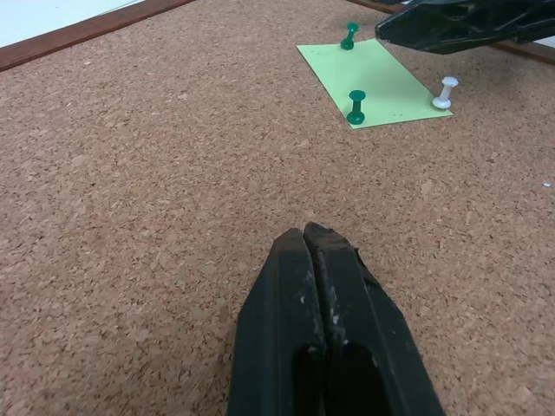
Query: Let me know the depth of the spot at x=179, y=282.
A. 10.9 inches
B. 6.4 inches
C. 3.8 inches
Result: C.
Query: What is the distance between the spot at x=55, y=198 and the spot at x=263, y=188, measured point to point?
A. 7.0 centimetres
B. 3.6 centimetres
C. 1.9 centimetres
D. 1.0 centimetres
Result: A.
